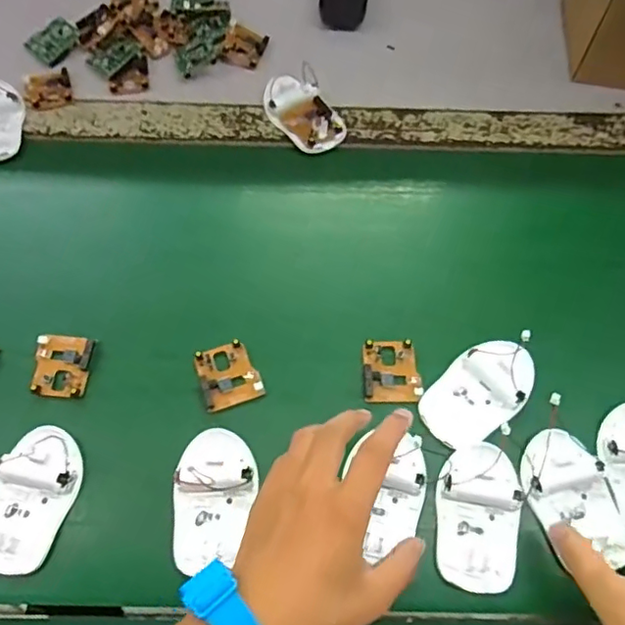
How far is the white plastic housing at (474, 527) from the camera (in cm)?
40.0
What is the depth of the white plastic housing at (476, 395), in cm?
43.7
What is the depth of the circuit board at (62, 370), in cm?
45.4
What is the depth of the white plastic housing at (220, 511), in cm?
40.5
